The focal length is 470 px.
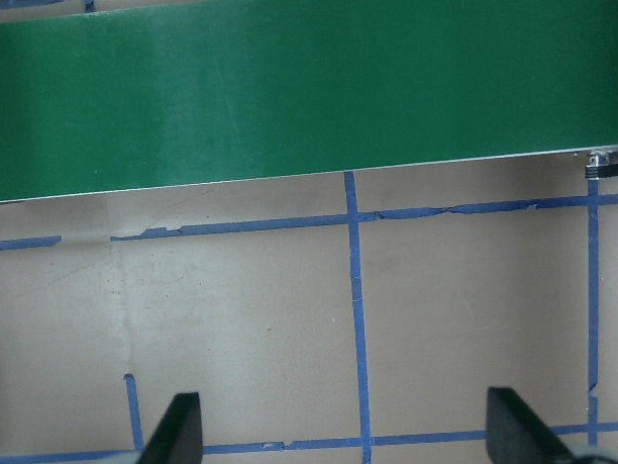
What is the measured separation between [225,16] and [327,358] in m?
0.340

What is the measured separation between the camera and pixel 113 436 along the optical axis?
1.671ft

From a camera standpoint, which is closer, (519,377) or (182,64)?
(182,64)

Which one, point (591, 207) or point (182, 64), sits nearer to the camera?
point (182, 64)

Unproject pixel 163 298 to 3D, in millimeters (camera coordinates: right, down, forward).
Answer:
(-152, 70, 489)

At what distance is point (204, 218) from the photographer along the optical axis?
47.8 centimetres

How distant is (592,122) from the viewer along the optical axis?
38.6 cm

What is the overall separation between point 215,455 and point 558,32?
52.2 cm

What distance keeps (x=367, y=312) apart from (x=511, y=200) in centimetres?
18.2

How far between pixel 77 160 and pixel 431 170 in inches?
12.90

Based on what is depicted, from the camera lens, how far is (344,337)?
0.489 metres

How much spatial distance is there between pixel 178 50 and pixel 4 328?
35.0cm

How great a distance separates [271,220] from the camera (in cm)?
47.6

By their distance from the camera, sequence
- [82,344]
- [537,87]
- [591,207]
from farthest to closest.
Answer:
[82,344], [591,207], [537,87]

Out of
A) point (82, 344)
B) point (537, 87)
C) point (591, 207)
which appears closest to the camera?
point (537, 87)

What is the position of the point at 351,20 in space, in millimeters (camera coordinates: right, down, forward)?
(35, -173, 385)

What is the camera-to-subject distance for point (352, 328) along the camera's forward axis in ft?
1.600

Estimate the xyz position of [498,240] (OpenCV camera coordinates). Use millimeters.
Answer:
(190, 8, 472)

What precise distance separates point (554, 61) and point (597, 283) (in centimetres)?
23.1

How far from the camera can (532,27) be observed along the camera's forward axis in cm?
38.1

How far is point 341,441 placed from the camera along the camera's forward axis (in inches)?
19.81

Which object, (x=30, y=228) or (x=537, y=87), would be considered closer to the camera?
(x=537, y=87)

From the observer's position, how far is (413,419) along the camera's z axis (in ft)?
1.633
